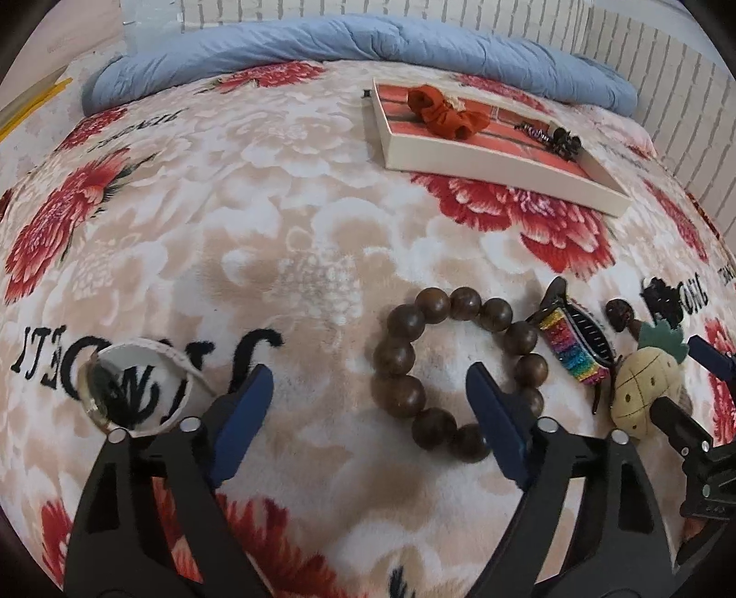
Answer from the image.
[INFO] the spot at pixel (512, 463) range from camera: 6.4 centimetres
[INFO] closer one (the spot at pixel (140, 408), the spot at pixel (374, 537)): the spot at pixel (374, 537)
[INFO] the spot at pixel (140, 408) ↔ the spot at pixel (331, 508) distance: 11.1 centimetres
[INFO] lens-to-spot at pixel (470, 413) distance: 12.2 centimetres
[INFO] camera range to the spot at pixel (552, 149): 33.2 centimetres
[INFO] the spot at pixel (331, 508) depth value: 9.1 centimetres
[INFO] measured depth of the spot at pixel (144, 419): 10.2 centimetres
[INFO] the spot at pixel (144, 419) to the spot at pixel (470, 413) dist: 16.6 centimetres
